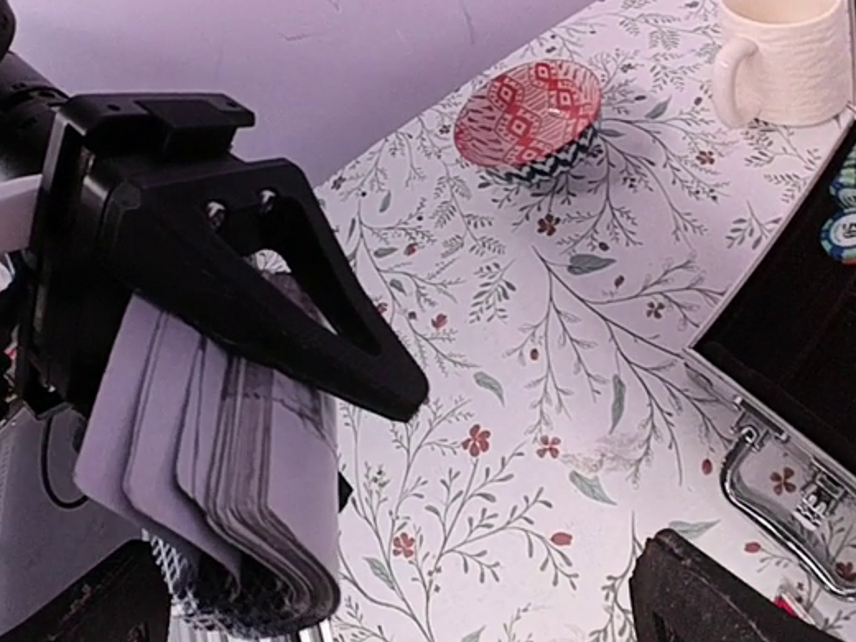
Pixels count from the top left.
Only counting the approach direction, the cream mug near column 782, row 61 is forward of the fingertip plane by 252 mm.
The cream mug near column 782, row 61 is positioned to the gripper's right.
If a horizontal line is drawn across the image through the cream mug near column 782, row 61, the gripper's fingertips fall below it.
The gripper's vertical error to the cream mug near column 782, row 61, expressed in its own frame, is 100 mm up.
